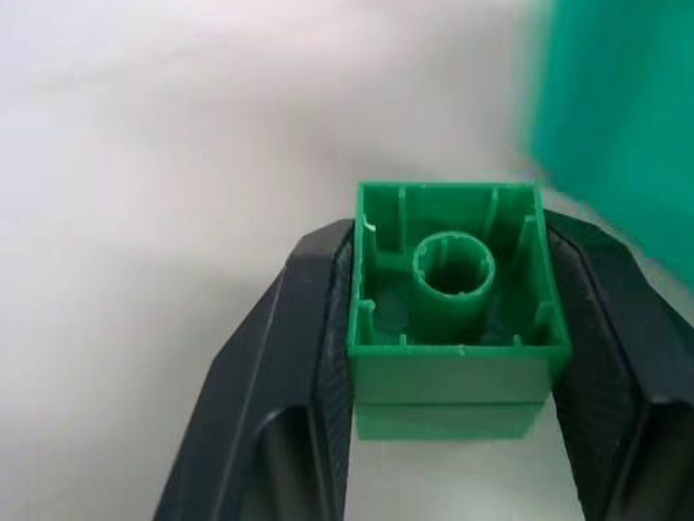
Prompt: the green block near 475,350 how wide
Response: 2.8 cm

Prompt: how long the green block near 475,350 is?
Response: 4.2 cm

